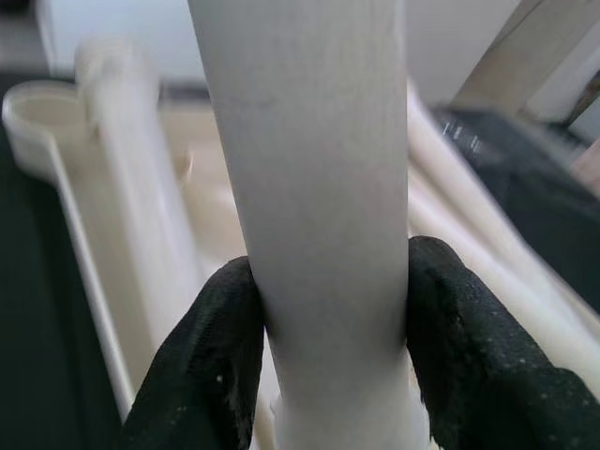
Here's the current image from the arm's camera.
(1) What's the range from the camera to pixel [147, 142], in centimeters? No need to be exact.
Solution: 21 cm
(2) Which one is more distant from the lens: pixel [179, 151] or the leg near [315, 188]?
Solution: Pixel [179, 151]
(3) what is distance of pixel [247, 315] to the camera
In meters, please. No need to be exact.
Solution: 0.07 m
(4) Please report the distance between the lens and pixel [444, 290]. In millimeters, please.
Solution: 69 mm
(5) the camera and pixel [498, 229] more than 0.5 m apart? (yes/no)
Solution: No
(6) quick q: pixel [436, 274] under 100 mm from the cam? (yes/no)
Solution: Yes
